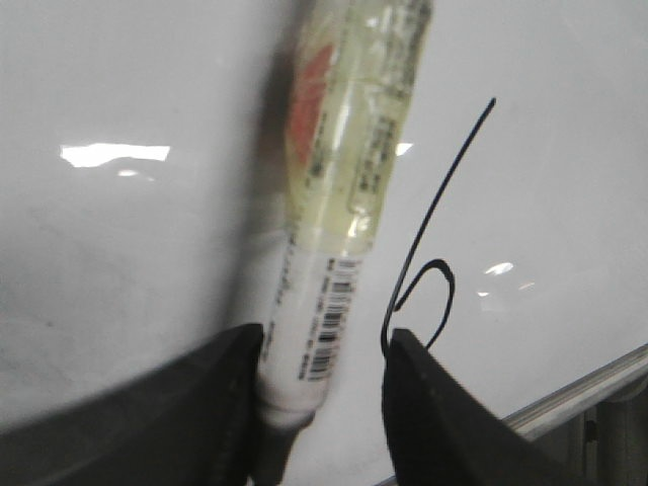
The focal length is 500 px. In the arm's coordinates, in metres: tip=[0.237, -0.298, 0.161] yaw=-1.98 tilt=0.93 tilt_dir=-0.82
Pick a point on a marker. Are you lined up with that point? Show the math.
Marker: at (339, 193)
Where the gripper would land if lowered vertically: (322, 364)
Error right in the picture ≈ -0.013 m, ignoring height (the point only appears right of the landing spot because of the viewpoint)
Error up in the picture ≈ 0.028 m
Picture right, in the arm's axes = (cos(yaw), sin(yaw)) = (cos(-1.98), sin(-1.98)) = (-0.398, -0.917)
Picture up, in the arm's axes = (-sin(yaw), cos(yaw)) = (0.917, -0.398)
Move = error right × picture right + error up × picture up = -0.013 × (-0.398, -0.917) + 0.028 × (0.917, -0.398) = (0.031, 0.001) m
Target = tip + move = (0.237, -0.298) + (0.031, 0.001) = (0.268, -0.297) m
Length of the move = √(0.031² + 0.001²) = 0.031 m
Lined up (within 0.02 m)? 0.031 ≥ 0.02, so no
